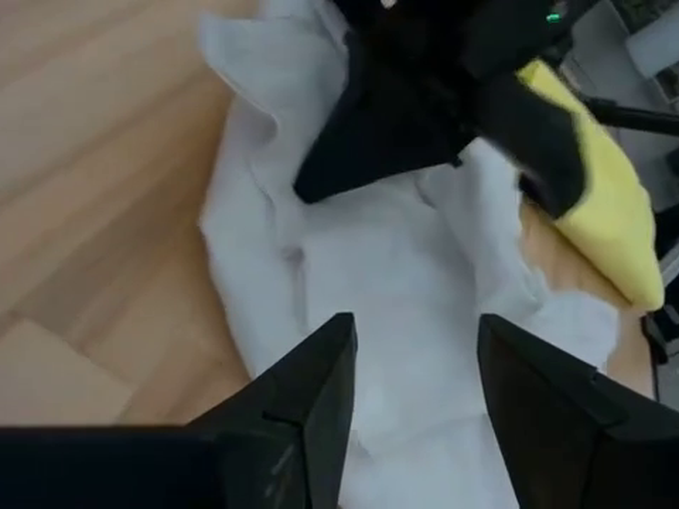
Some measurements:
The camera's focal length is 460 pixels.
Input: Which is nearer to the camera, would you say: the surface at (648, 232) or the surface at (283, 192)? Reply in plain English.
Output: Looking at the surface at (648, 232) and the surface at (283, 192), what sits nearer the lens is the surface at (283, 192).
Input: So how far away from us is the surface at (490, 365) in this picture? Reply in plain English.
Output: The camera's distance to the surface at (490, 365) comes out to 9.5 cm.
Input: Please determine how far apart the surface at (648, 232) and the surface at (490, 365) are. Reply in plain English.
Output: Taking depth into account, the surface at (648, 232) and the surface at (490, 365) are 52.3 cm apart.
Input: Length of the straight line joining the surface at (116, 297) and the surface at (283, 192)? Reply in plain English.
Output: From the surface at (116, 297) to the surface at (283, 192) it is 8.9 cm.
